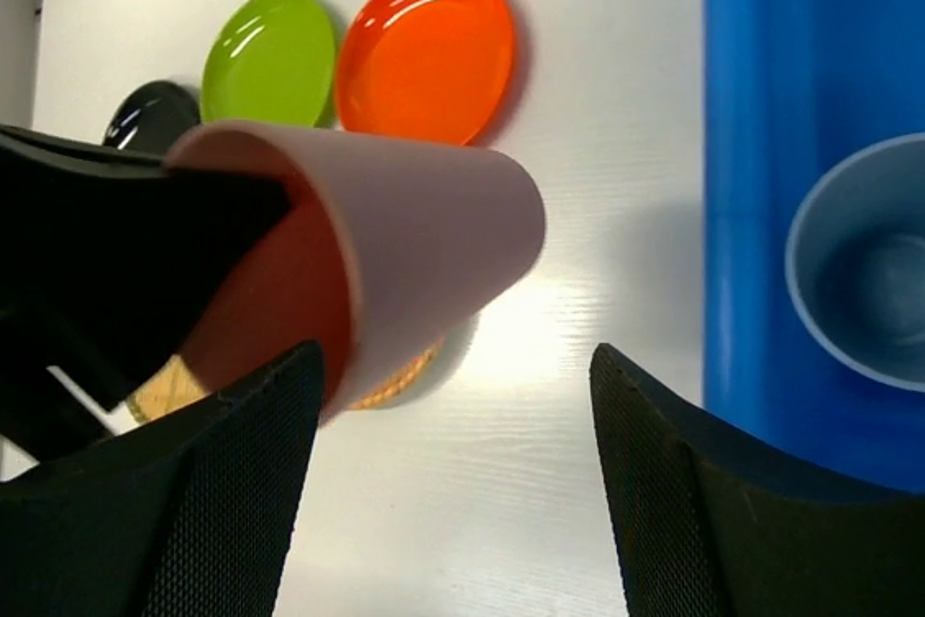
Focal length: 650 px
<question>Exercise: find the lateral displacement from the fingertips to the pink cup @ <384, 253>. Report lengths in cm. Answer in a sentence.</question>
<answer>The sideways correction needed to align the end effector with the pink cup @ <384, 253> is 1.8 cm to the left.</answer>
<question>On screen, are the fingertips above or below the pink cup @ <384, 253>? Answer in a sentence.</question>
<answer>The fingertips appear below the pink cup @ <384, 253> in the frame.</answer>
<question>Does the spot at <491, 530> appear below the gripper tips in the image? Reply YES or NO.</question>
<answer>YES.</answer>
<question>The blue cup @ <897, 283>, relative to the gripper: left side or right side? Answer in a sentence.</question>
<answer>For alignment with the blue cup @ <897, 283>, the direction of travel is right.</answer>
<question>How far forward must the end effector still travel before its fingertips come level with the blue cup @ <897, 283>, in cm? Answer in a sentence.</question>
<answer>Along the gripper's pointing direction, the blue cup @ <897, 283> lies ahead of the fingertips by 12.1 cm.</answer>
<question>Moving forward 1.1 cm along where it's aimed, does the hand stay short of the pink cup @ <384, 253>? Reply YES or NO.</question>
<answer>YES.</answer>
